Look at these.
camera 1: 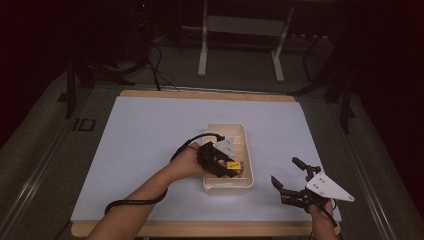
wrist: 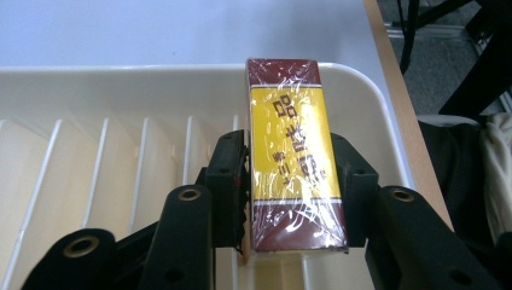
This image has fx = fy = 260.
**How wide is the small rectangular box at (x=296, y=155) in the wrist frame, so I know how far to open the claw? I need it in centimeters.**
2.0 centimetres

